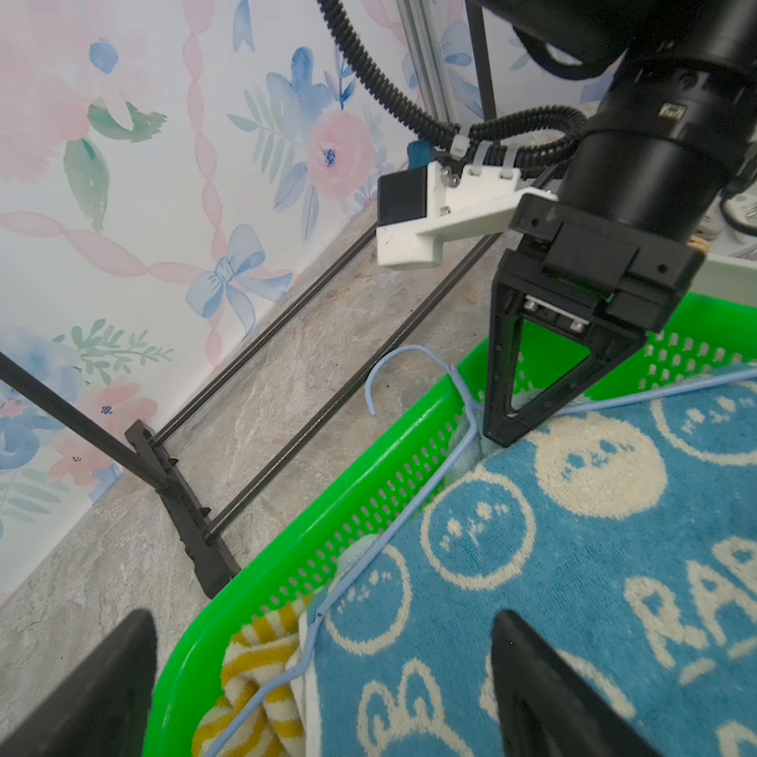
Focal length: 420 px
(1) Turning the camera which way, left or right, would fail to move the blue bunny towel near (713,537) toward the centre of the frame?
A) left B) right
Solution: A
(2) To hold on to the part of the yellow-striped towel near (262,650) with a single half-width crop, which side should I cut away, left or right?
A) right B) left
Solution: A
